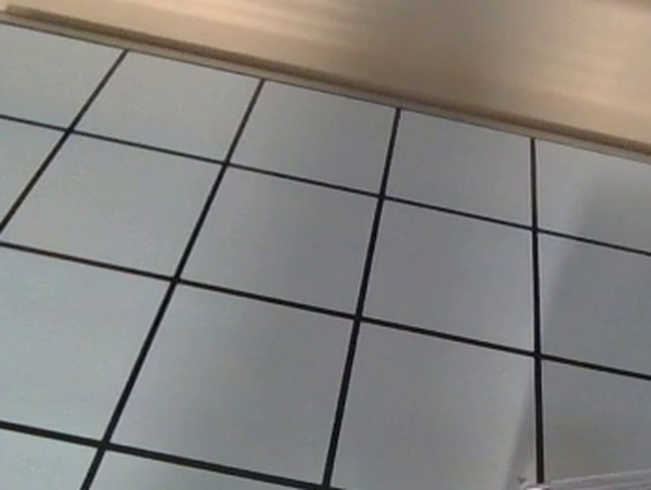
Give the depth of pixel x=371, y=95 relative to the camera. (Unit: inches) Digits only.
22.3

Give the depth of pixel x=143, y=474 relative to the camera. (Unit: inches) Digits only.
12.6

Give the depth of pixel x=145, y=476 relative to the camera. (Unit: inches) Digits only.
12.6

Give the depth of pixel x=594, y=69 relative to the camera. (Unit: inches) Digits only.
20.5

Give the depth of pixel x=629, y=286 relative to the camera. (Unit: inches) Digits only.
16.9

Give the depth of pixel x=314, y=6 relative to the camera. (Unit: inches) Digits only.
20.9

